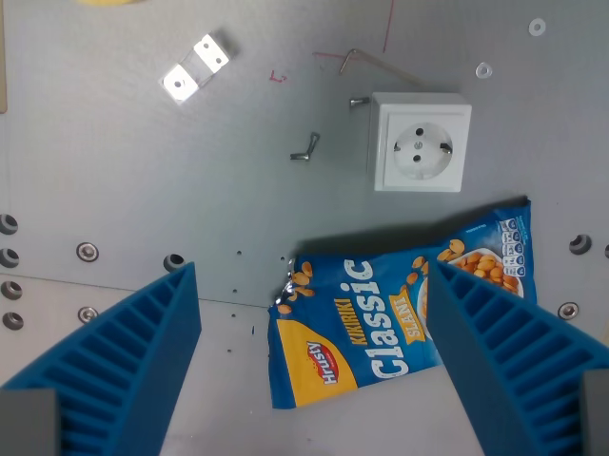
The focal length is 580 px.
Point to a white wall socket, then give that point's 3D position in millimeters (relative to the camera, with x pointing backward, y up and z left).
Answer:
[418,142], at (-407, 69, -79)

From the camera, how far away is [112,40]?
0.408m

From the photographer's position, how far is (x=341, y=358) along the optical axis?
478mm

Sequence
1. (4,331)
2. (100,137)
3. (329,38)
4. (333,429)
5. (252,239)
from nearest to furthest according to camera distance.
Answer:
(329,38), (100,137), (252,239), (4,331), (333,429)

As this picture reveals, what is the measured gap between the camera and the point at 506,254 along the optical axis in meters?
0.446

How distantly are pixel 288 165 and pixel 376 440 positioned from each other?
11.25 inches

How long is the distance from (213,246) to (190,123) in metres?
0.102

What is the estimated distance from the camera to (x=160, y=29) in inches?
15.93

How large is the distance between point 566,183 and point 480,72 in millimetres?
115

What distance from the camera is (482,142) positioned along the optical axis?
440 millimetres

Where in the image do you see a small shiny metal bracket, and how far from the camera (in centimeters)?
(195,68), 40.8 centimeters

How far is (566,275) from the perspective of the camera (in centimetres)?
48.8

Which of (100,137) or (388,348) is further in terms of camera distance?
(388,348)

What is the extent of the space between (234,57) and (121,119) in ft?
0.317

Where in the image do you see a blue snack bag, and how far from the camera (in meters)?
(381, 332), 0.465 meters

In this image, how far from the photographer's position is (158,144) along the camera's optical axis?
43.8 cm

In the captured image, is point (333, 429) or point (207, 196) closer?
point (207, 196)

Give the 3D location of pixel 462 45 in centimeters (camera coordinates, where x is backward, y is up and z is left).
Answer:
(-41.1, 13.9, -11.1)

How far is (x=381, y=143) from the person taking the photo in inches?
15.58

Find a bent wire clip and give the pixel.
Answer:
(302, 156)

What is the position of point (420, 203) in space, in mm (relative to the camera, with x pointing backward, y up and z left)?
(-460, 30, -91)

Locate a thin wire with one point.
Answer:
[349,55]
